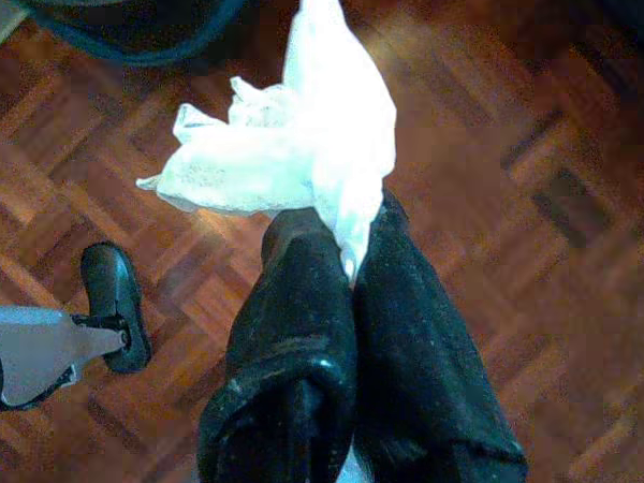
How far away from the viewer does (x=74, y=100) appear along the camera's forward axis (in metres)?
0.629

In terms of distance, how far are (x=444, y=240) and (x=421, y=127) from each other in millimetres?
183

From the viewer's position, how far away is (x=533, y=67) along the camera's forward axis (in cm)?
66.5

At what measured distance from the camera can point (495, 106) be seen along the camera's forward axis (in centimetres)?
66.9

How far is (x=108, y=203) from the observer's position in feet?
2.139

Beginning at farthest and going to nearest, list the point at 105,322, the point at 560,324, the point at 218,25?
the point at 560,324 → the point at 105,322 → the point at 218,25

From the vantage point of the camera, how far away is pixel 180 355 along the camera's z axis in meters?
0.688

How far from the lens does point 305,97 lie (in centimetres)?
8.8

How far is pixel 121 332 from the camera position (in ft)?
2.029

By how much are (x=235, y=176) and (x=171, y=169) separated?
0.015 m

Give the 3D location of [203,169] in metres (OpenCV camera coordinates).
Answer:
(-0.024, -0.015, 0.087)

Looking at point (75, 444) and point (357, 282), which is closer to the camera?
point (357, 282)

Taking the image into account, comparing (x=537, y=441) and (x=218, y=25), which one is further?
(x=537, y=441)

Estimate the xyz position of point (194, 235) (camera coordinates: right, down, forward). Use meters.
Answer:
(-0.196, -0.008, 0.663)

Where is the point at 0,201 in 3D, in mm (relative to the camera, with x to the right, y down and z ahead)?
(-481, -60, 648)

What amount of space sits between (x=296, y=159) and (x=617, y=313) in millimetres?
822

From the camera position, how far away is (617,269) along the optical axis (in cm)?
70.9

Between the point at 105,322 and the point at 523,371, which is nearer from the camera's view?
the point at 105,322

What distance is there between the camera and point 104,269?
2.088ft

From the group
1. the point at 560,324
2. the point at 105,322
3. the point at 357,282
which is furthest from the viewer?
the point at 560,324

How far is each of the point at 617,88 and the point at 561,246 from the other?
0.263 meters

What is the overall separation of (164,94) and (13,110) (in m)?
0.219

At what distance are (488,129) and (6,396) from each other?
680mm
